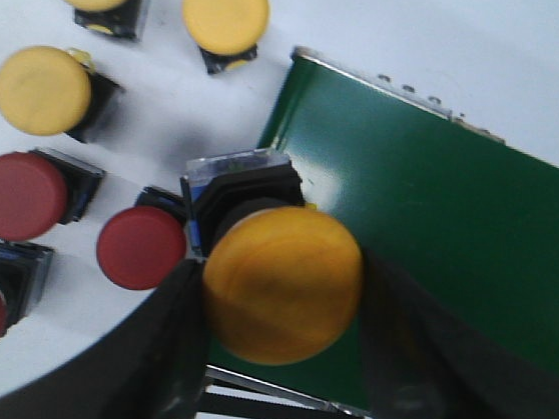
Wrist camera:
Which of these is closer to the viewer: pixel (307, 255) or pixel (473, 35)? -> I'd say pixel (307, 255).
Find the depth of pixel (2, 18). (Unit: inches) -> Roughly 10.4 inches from the viewpoint.
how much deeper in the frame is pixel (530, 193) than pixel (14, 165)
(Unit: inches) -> Pixel (530, 193) is farther by 1.5 inches.
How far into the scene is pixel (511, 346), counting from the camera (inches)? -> Pixel (511, 346) sits about 10.0 inches away.
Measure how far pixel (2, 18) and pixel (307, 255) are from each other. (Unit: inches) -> 9.7 inches or so.
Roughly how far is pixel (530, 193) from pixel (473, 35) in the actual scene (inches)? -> About 4.5 inches apart.
